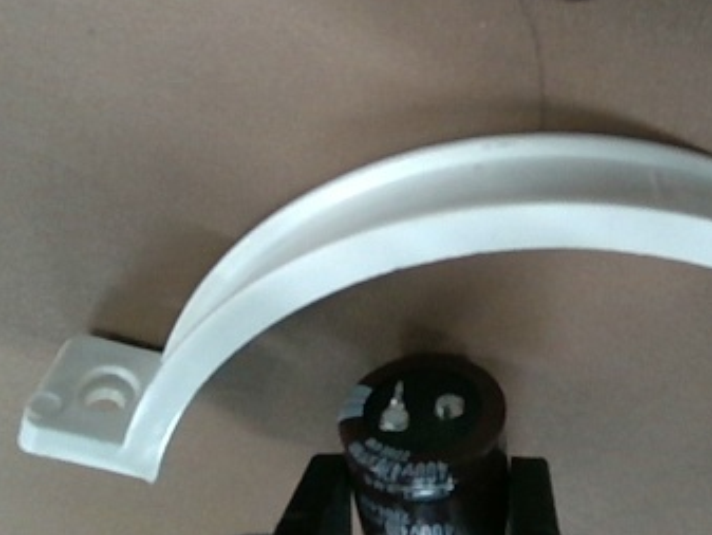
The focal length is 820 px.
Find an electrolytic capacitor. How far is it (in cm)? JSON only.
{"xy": [423, 491], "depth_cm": 13.5}
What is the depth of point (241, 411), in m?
0.172
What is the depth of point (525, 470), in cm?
15.2
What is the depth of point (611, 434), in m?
0.169
